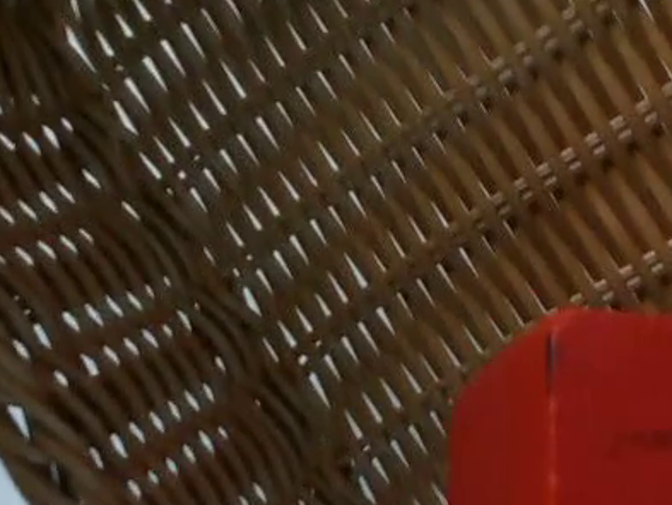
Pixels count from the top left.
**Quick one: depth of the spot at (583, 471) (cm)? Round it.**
10 cm.

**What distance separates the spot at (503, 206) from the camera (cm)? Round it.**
27 cm.

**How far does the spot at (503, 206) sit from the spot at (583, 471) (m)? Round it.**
0.18 m.

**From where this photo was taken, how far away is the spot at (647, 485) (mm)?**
101 mm.

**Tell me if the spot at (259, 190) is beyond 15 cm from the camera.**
Yes.

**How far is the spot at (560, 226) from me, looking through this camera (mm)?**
269 mm.

